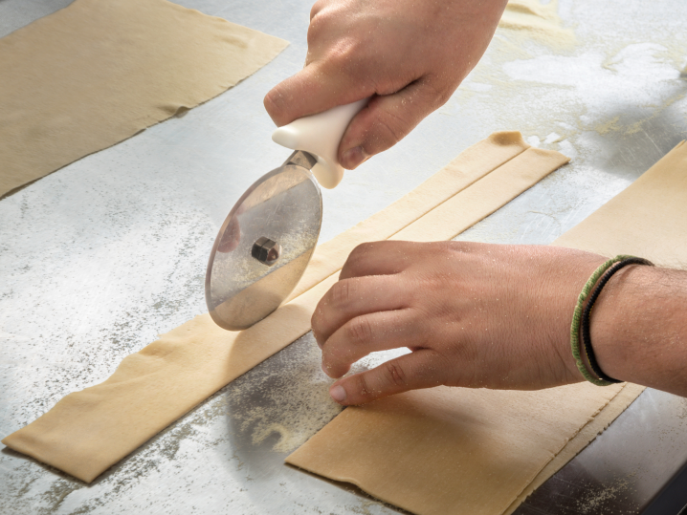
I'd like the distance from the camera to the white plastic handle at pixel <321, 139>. 528 mm.
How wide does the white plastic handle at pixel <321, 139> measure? 39 mm.
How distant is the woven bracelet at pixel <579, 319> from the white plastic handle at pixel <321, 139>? 169 mm.
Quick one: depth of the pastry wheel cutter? 537 mm.
